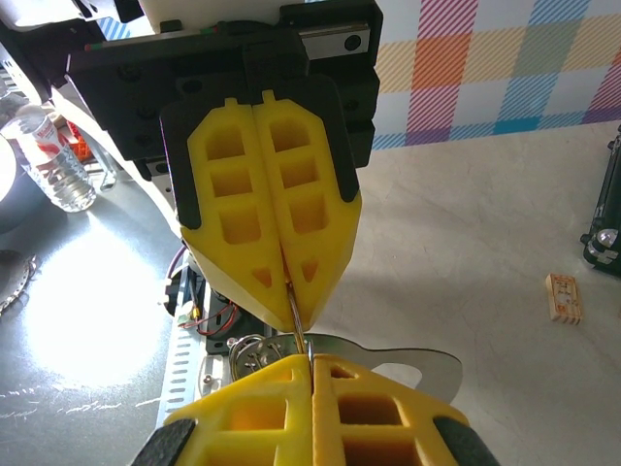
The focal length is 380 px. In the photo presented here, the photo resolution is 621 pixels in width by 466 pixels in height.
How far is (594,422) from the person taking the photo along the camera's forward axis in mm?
376

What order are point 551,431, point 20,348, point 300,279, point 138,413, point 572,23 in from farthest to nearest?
point 572,23 > point 20,348 > point 138,413 > point 551,431 > point 300,279

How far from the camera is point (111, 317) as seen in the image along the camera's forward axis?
1.675ft

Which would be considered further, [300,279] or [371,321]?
[371,321]

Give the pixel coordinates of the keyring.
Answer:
(297, 320)

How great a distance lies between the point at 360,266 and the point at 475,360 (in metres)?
0.181

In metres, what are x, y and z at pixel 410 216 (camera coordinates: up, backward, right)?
(0.026, -0.576, 0.158)

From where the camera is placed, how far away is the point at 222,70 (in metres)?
0.123

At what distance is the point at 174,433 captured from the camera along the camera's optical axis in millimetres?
60

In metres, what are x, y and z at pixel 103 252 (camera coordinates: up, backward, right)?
(-0.029, -0.587, -0.314)

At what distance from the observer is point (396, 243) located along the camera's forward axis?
21.51 inches

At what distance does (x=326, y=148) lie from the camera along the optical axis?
0.109 meters

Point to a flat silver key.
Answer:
[408, 357]

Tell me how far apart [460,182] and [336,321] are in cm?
31.8

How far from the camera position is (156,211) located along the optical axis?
633mm

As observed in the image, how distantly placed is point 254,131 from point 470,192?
0.558 m

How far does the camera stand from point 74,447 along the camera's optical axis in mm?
407

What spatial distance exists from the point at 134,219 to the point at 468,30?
0.614 m

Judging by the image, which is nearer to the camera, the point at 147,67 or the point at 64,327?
the point at 147,67
